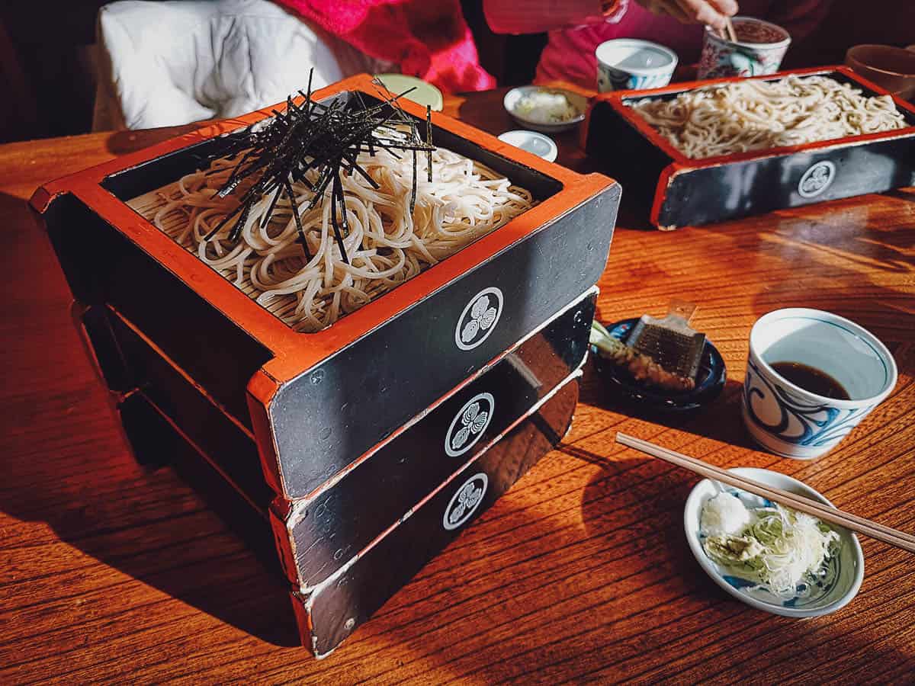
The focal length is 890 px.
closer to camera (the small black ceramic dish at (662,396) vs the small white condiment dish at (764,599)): small white condiment dish
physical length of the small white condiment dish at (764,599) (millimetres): 98
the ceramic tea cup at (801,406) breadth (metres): 0.085
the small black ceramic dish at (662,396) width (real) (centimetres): 8.0
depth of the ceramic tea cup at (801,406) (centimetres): 49.8
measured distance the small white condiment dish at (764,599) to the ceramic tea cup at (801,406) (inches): 4.4
